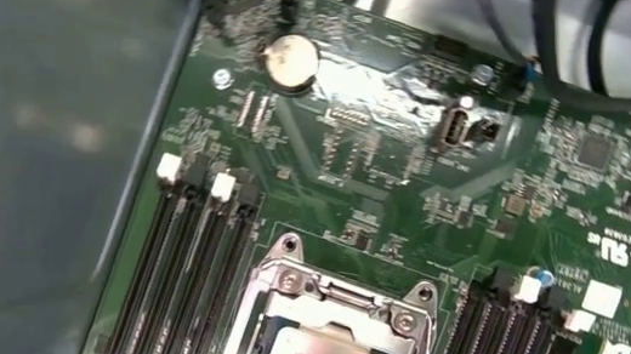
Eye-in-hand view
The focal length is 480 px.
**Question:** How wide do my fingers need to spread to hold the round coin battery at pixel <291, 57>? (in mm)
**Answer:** 21

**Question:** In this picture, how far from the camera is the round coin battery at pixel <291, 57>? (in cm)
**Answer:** 18.1

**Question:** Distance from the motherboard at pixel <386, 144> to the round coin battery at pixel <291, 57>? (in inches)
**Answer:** 1.9

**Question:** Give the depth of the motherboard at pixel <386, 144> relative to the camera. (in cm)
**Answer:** 18.7

